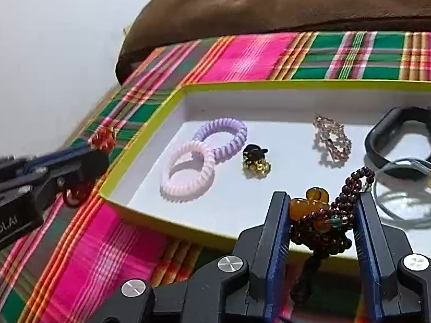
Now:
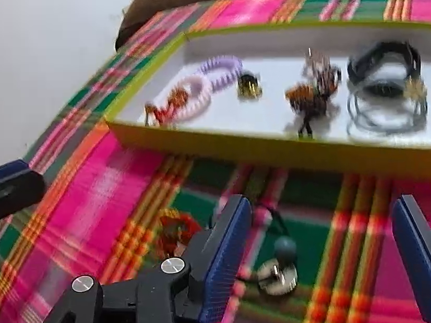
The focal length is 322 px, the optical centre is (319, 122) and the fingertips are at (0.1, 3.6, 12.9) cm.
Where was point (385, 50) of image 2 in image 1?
[406, 118]
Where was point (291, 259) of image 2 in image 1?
out of view
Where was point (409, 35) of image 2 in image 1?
out of view
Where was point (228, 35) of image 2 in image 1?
[230, 92]
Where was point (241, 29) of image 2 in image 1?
[245, 85]
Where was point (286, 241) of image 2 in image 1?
out of view
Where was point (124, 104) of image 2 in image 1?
[121, 174]
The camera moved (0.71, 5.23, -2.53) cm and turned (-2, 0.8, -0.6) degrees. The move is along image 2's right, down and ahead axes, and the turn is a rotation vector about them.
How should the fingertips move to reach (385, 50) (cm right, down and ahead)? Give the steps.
In image 1: (406, 118)
Lens distortion: small
With the camera's turn undone = (406, 118) rotated by (2, -0.8, 0.6) degrees = (401, 108)
Disparity in y = 108 - 50 = 58 px
Pixels from centre = 108 - 122 = -14 px
Depth = (focal length * move down - pixels from centre * move ahead) / disparity = (322 * 5.23 - (-14) * (-2.53)) / 58 = (1684.06 - 35.42) / 58 = 1648.64 / 58 = 28.4 cm
Right of the camera: about 6.1 cm
Down from the camera: about -6.5 cm
From the fingertips = (right, down, depth) - fingertips = (6.1, -6.5, 28.4) - (0.1, 3.6, 12.9) = (6.0, -10.1, 15.5) cm
Is that point where the fingertips would close? no
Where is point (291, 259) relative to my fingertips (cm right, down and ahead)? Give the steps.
In image 1: out of view, so can't triangulate
Depth by eye: about 15.8 cm
Right of the camera: about -1.5 cm
Down from the camera: about 7.2 cm
From the fingertips = (right, down, depth) - fingertips = (-1.5, 7.2, 15.8) - (0.1, 3.6, 12.9) = (-1.6, 3.6, 2.9) cm
Is that point where the fingertips would close? no
